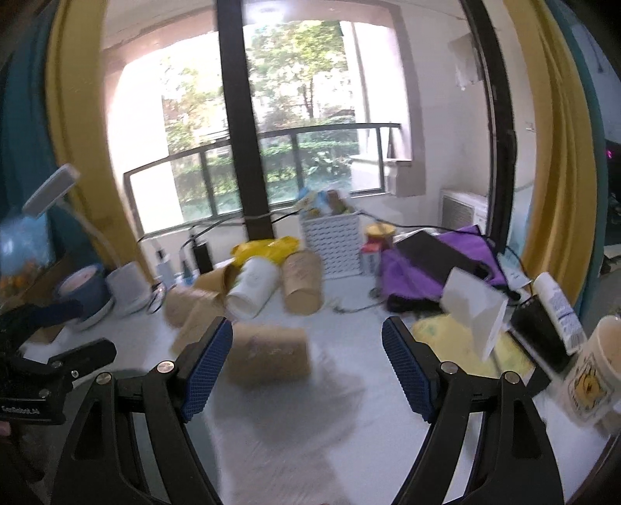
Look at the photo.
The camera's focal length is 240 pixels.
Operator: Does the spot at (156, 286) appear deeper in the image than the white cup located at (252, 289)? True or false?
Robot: true
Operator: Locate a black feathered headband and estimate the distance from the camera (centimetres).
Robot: no black feathered headband in this image
